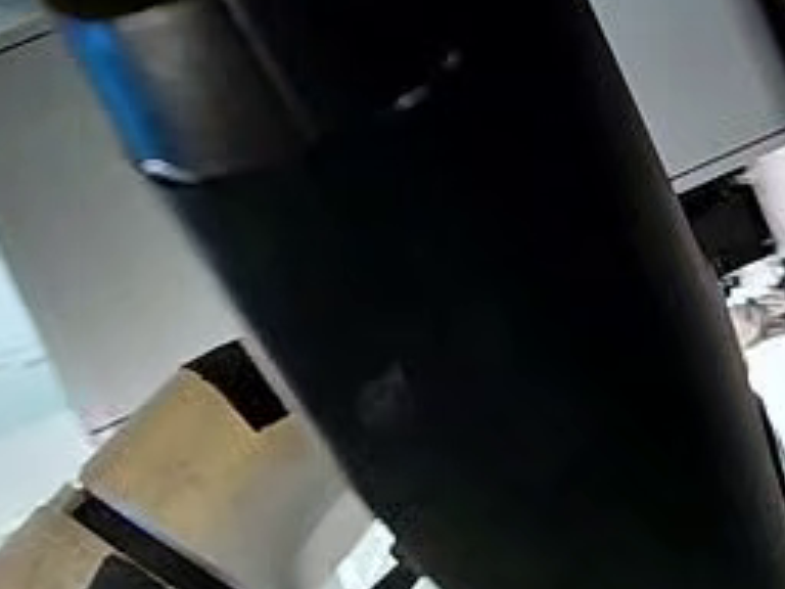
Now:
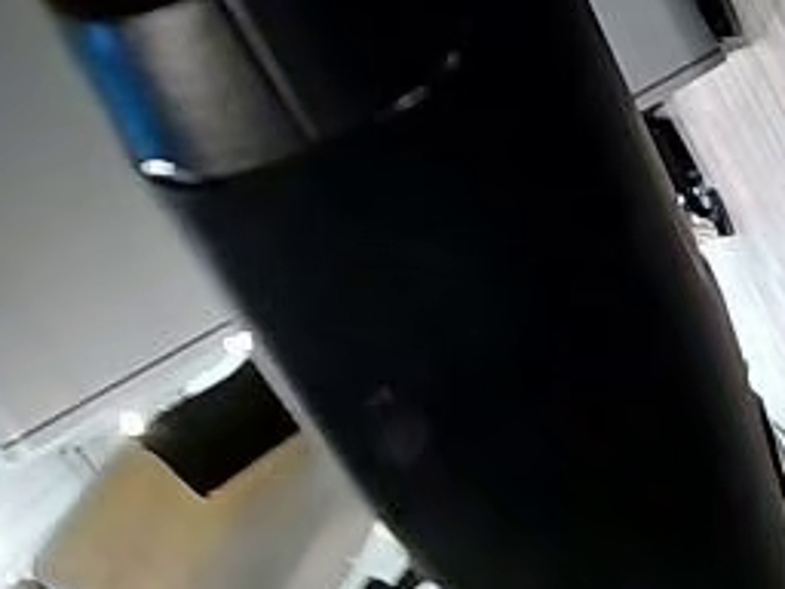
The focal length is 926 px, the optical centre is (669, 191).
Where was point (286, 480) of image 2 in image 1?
hidden
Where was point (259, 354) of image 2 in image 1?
on the gripper
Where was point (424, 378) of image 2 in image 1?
on the gripper
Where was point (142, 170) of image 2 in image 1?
on the gripper
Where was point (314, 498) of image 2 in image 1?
hidden
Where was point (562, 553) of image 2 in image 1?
on the gripper
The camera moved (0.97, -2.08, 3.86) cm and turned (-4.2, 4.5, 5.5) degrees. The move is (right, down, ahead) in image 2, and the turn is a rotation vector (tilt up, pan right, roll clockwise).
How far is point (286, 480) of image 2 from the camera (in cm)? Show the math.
Match in image 1: hidden, so can't triangulate
Depth by eye ≈ 21.4 cm
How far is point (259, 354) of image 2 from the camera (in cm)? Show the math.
Match in image 1: it moves with the camera, so can't triangulate
Depth by eye ≈ 5.9 cm
